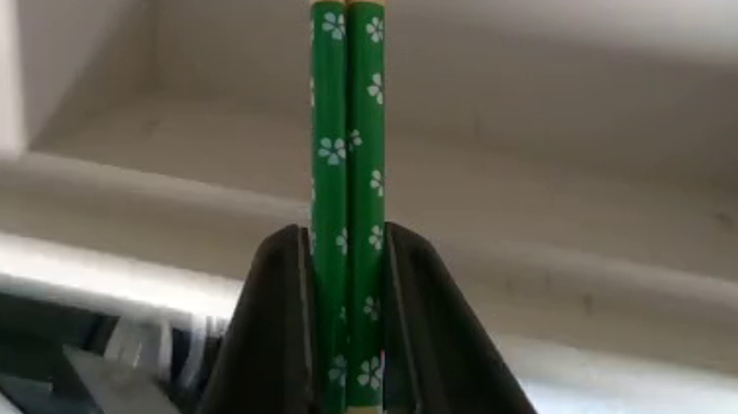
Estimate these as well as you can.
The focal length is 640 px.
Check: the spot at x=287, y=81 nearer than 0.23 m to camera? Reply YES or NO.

NO.

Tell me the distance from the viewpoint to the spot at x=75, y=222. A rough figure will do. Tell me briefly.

Around 0.22 m.

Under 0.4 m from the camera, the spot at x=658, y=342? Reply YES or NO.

YES.

